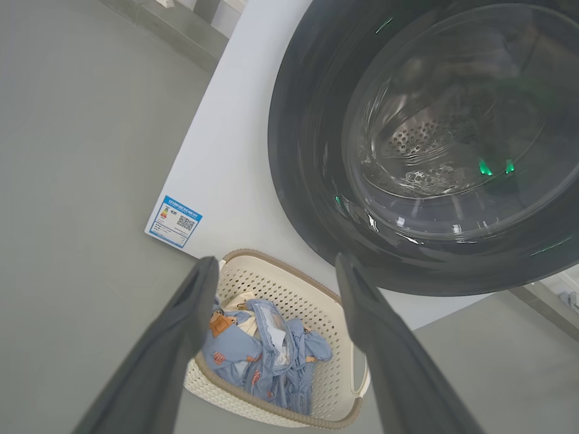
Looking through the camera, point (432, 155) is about 432 millimeters away.
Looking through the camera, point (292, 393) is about 504 millimeters away.
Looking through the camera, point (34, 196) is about 470 millimeters away.
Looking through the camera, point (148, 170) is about 636 millimeters away.
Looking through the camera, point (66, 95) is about 626 millimeters away.
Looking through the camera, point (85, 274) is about 453 millimeters away.
